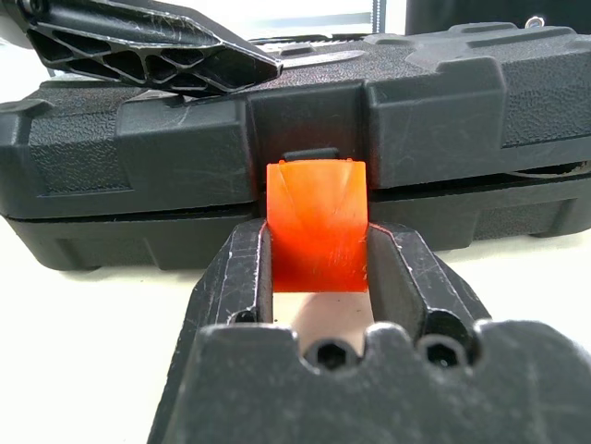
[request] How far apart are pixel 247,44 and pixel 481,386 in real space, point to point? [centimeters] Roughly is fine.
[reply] 10 cm
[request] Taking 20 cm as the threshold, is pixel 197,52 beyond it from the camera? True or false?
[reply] false
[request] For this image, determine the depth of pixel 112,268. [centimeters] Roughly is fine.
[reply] 14 cm
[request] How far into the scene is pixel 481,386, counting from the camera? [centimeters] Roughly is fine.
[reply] 5 cm
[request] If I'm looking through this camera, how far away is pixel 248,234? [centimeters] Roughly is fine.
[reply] 9 cm
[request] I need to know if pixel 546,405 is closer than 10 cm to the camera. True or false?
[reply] true
